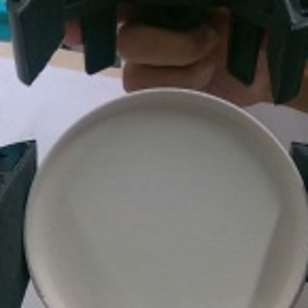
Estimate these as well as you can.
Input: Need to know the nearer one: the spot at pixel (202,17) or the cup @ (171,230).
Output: cup @ (171,230)
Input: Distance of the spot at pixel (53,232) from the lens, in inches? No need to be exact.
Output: 3
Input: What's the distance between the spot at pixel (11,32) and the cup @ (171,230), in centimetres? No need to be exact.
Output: 9
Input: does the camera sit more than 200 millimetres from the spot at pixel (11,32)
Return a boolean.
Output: False
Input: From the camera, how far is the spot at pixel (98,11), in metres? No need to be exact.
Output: 0.19
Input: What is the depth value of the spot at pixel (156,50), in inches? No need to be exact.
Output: 8
